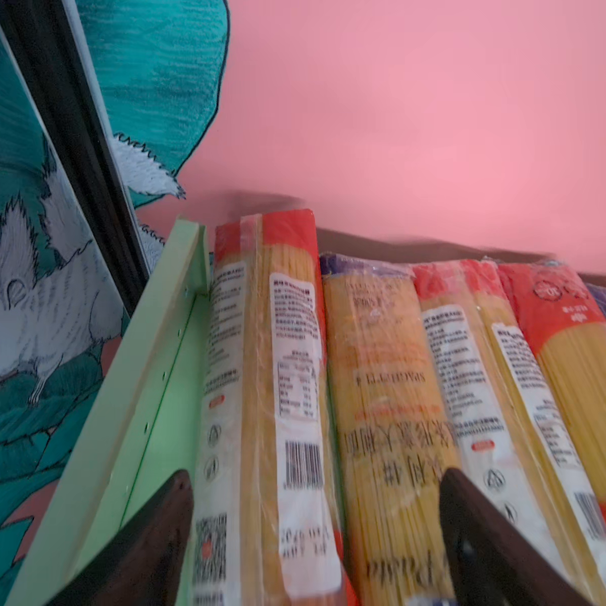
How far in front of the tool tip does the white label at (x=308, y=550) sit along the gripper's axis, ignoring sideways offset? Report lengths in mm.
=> approximately 27 millimetres
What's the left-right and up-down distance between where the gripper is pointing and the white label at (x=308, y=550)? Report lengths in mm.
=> 1 millimetre to the left, 78 millimetres down
